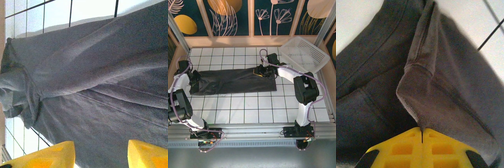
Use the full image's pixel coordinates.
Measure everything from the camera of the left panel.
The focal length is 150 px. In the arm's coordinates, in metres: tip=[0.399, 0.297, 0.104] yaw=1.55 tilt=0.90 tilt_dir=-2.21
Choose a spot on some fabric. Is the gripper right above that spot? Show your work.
Fabric: at (129, 74)
Going straight down, the gripper lands at: (163, 125)
Gap right in the picture ~ -0.038 m
Gap up in the picture ~ 0.054 m
Picture right, in the arm's axes = (cos(yaw), sin(yaw)) = (cos(1.55), sin(1.55)) = (0.021, 1.000)
Picture up, in the arm's axes = (-sin(yaw), cos(yaw)) = (-1.000, 0.021)
Move = gap right * picture right + gap up * picture up = -0.038 * (0.021, 1.000) + 0.054 * (-1.000, 0.021) = (-0.055, -0.037) m
Target = tip + move = (0.399, 0.297) + (-0.055, -0.037) = (0.344, 0.260) m
Length of the move = sqrt((-0.055)**2 + (-0.037)**2) = 0.066 m
Lined up (within 0.02 m)? 0.066 >= 0.02, so no
